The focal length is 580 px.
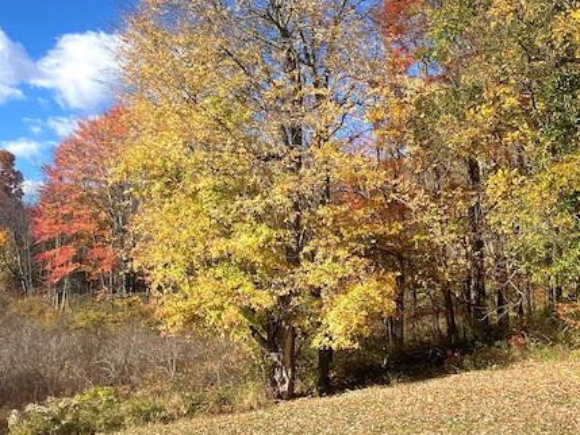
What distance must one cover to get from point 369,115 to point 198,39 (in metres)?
4.11

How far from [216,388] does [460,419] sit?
25.9 feet

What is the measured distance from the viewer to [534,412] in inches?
336

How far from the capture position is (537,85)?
1265 centimetres

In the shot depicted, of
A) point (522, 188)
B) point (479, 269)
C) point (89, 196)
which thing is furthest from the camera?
point (89, 196)

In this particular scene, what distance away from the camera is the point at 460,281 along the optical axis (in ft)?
50.6

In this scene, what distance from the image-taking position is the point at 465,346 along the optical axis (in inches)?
666

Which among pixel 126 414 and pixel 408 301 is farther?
pixel 408 301

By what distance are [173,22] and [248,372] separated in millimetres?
9080

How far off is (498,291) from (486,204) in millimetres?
4021

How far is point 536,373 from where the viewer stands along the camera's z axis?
1204 centimetres

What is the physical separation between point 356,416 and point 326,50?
817 centimetres

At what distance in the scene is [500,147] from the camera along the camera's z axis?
14998 mm

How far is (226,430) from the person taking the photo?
412 inches

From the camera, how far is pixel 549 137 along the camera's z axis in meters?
12.2

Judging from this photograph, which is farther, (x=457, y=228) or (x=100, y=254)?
(x=100, y=254)

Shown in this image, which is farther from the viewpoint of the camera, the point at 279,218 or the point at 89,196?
the point at 89,196

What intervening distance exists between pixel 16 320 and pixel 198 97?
15.4m

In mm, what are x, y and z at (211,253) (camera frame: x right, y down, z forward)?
(-1562, 720, 11605)

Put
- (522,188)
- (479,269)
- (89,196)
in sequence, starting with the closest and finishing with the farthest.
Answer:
(522,188) → (479,269) → (89,196)

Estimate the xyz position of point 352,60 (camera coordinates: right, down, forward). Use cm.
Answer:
(142, -357, 1330)

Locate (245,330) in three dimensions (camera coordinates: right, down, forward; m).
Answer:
(-1.01, 2.56, 13.06)

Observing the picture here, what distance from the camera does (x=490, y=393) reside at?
10.5m
